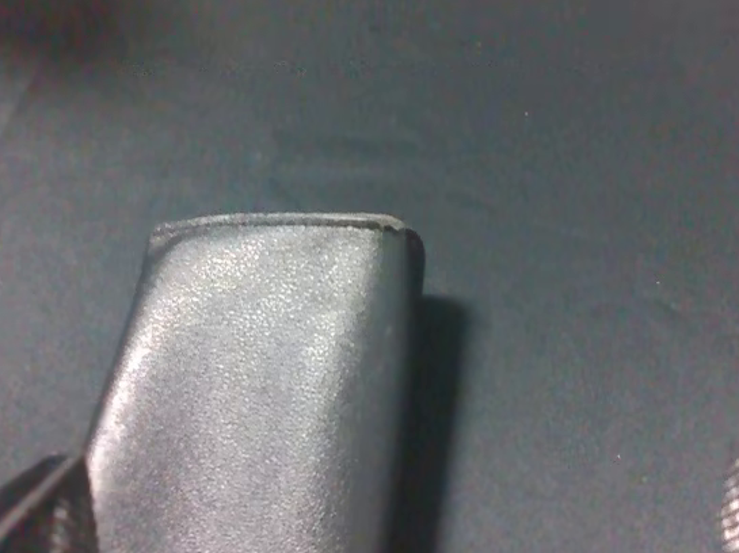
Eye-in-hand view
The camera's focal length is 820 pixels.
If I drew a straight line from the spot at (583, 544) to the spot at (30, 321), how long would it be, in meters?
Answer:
~0.173 meters
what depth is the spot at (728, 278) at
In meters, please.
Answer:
~0.260 meters
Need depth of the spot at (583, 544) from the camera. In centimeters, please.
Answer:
~23.1 centimeters
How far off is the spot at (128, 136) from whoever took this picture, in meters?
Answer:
~0.274 meters
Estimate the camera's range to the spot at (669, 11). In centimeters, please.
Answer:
~29.7 centimeters
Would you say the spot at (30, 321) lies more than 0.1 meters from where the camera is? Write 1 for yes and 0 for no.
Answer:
1
